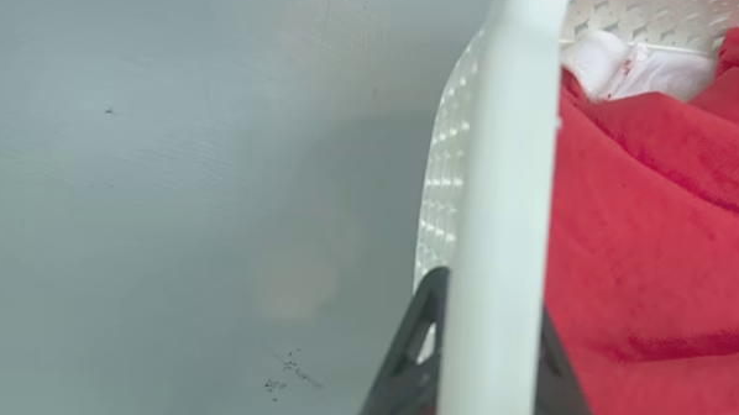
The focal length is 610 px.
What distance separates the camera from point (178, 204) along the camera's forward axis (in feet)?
1.320

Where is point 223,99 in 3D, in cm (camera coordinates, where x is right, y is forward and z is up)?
(-8.7, 39.6, 6.5)

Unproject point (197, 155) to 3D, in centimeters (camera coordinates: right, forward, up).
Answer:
(-10.4, 39.9, 3.1)

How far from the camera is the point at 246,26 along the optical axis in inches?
15.42

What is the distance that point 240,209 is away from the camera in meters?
0.407

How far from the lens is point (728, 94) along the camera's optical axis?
0.172m

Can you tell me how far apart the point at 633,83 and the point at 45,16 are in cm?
32.8

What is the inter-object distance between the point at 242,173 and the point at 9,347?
0.596 feet

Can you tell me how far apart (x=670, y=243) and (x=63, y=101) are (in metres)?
0.356

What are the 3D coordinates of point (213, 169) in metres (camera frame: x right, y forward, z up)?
(-0.095, 0.402, 0.023)

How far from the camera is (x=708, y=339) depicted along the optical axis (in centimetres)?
13.8

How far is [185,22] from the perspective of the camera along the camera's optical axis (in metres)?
0.384

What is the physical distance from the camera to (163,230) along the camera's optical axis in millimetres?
404

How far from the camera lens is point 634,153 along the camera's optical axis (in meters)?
0.155

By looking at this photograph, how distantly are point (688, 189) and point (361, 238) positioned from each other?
0.284 meters

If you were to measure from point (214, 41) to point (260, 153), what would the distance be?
0.232ft

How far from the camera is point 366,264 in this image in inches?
16.56
